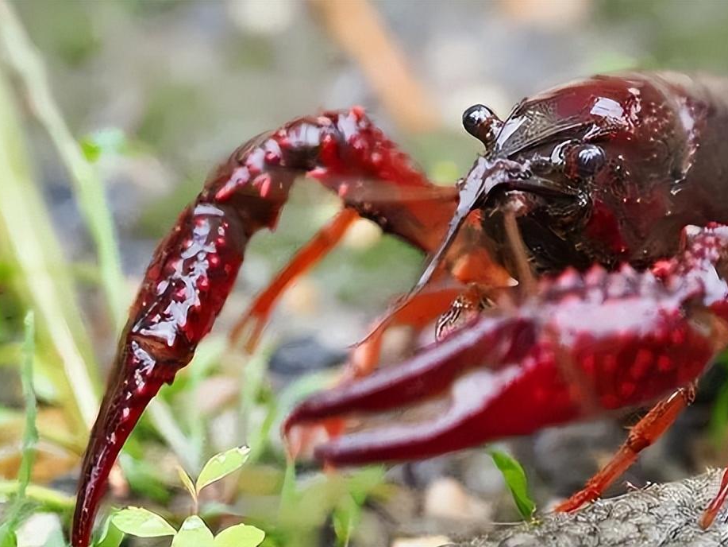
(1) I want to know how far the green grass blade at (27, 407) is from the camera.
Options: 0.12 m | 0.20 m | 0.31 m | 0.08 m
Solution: 0.12 m
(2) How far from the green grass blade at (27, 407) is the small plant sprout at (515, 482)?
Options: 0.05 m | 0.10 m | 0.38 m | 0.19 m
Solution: 0.05 m
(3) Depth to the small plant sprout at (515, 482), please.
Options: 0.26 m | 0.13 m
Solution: 0.13 m
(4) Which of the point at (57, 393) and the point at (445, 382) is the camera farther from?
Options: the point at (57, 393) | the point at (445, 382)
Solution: the point at (57, 393)
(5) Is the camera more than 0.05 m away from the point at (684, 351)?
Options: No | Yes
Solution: Yes
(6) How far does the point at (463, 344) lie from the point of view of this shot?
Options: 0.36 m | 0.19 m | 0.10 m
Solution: 0.10 m
